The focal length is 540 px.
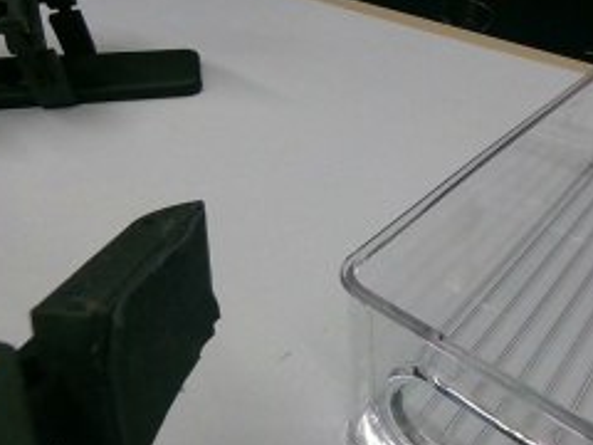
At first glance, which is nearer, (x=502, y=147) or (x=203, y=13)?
(x=502, y=147)

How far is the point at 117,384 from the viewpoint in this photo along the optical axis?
0.210 ft

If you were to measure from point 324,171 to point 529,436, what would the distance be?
0.219 meters

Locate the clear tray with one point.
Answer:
[480, 161]

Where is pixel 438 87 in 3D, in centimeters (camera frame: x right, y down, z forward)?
(11.3, -10.7, 41.3)

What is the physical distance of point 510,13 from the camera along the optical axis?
1.927 m

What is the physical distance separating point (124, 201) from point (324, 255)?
0.114 meters

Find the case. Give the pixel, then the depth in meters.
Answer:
(119, 75), 0.409 meters

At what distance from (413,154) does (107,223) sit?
17.8cm

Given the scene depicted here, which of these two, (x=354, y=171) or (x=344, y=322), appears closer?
(x=344, y=322)

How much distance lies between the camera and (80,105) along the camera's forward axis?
1.293ft

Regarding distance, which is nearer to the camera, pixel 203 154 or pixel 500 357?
pixel 500 357

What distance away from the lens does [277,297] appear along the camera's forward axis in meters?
0.235

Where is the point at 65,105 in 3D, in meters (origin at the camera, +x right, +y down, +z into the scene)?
(-0.155, -0.081, 0.386)

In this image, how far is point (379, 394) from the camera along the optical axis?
0.496ft

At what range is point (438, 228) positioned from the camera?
0.562ft

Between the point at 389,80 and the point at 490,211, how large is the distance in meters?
0.246

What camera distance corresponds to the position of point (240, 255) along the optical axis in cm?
25.8

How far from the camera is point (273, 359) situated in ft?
0.685
